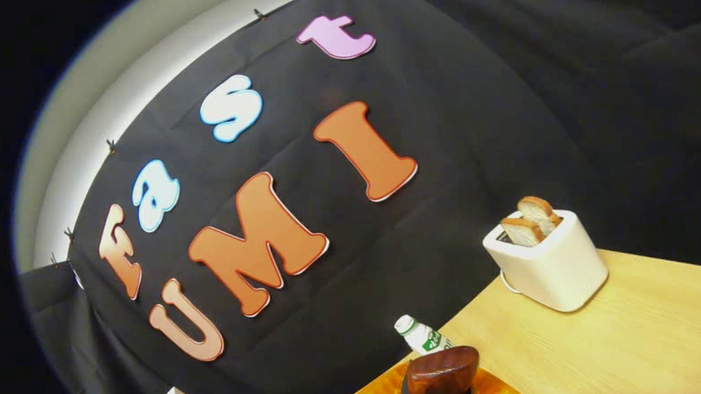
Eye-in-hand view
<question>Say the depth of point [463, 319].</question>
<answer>Roughly 0.580 meters.</answer>
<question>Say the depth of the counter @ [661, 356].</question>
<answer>Roughly 0.122 meters.</answer>
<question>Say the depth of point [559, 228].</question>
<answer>Roughly 0.321 meters.</answer>
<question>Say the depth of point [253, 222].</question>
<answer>Roughly 0.720 meters.</answer>
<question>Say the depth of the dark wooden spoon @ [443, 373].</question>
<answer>Roughly 0.080 meters.</answer>
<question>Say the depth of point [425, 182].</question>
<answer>Roughly 0.698 meters.</answer>
